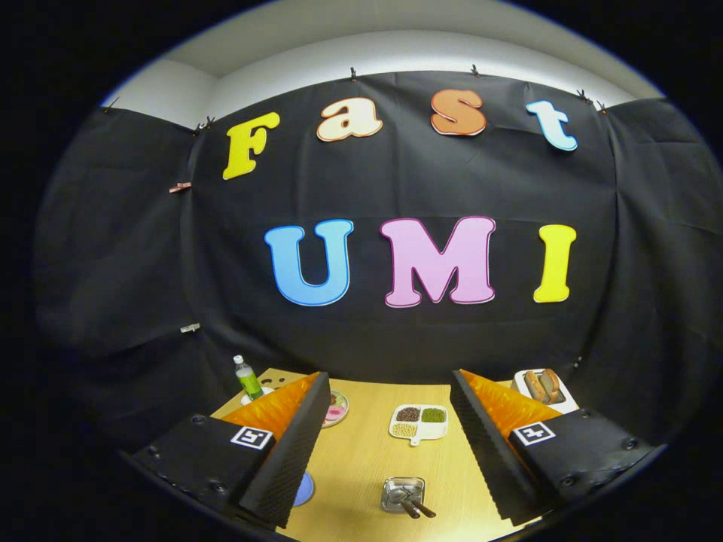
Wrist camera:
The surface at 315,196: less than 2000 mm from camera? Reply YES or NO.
YES

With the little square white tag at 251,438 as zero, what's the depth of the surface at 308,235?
774 mm

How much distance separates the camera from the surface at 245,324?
970 mm

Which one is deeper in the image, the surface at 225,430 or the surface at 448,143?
the surface at 448,143

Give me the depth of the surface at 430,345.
797 mm

